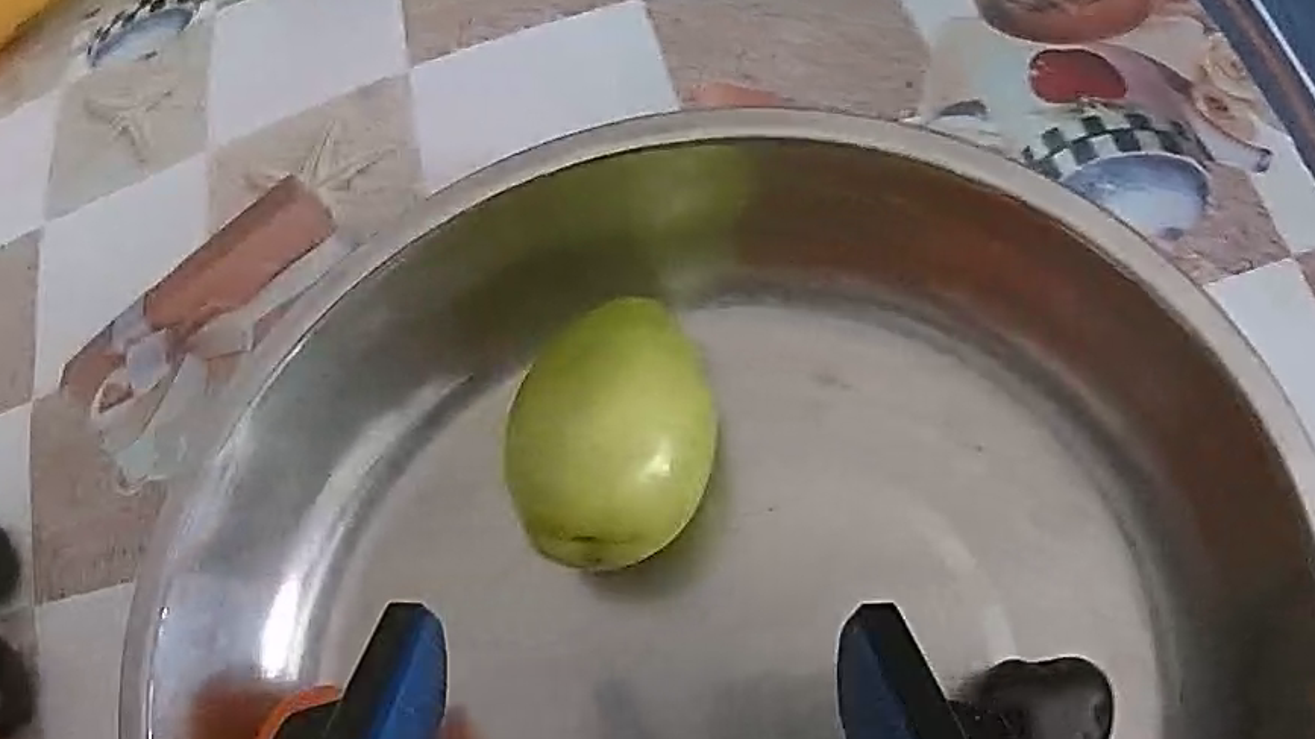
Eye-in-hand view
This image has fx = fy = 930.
From the image, the width of the green fruit at [608, 430] is estimated at 4 cm.
The estimated depth of the green fruit at [608, 430] from the camera is 16 cm.
